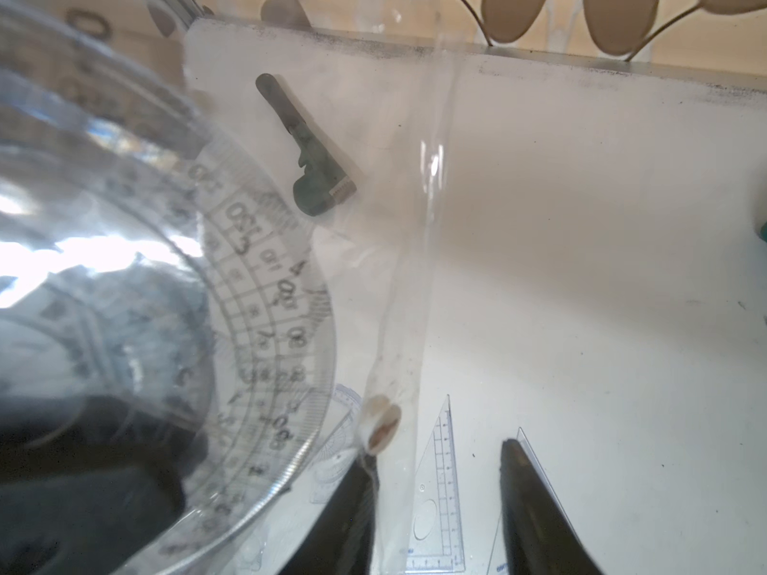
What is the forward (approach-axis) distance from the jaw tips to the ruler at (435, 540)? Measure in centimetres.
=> 7.7cm from the fingertips.
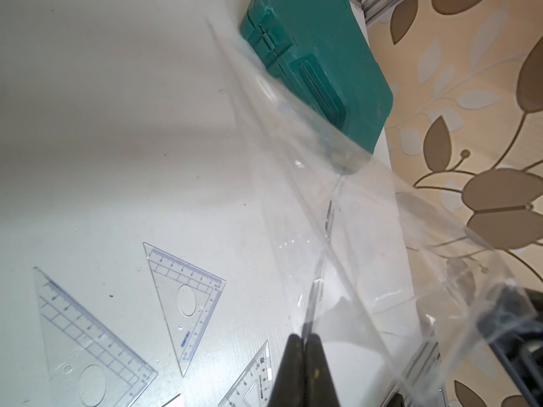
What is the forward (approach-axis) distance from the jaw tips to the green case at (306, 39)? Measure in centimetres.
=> 28.5cm from the fingertips.
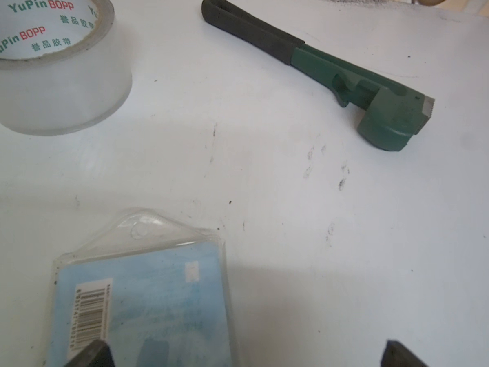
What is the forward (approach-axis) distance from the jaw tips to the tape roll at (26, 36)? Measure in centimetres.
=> 17.0cm from the fingertips.
